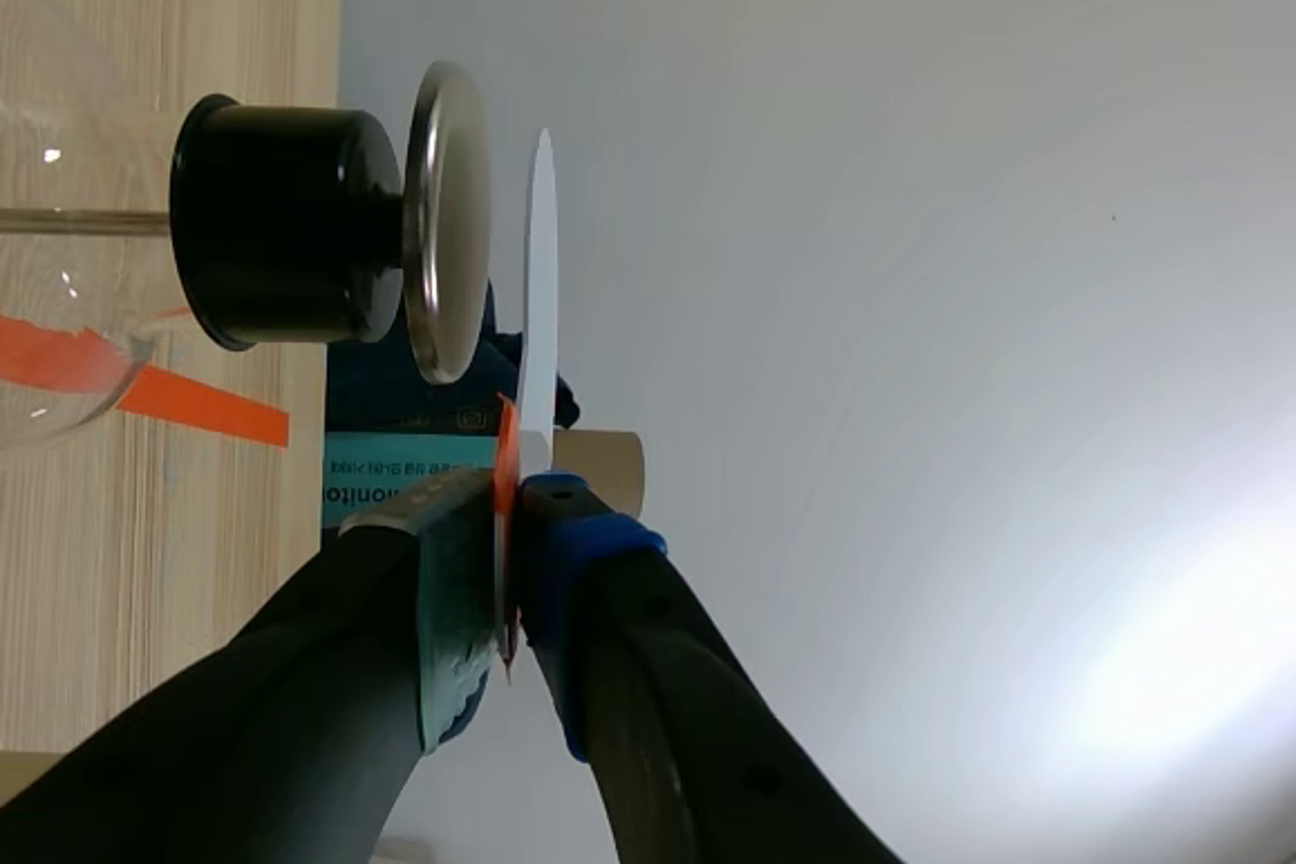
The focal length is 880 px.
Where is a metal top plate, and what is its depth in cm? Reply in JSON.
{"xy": [439, 222], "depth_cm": 12.4}
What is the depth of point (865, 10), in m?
0.81
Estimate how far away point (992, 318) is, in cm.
100.8
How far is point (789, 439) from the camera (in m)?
1.14
